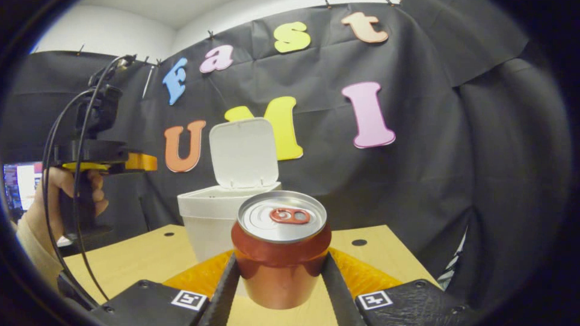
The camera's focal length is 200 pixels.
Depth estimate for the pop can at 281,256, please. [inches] approx. 3.5 inches
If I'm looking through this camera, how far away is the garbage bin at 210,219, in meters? approx. 0.324 meters
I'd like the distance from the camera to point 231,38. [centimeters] approx. 92.2 centimeters
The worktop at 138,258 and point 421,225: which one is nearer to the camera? the worktop at 138,258
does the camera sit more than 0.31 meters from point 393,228 yes
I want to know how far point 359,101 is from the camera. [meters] approx. 0.698 meters
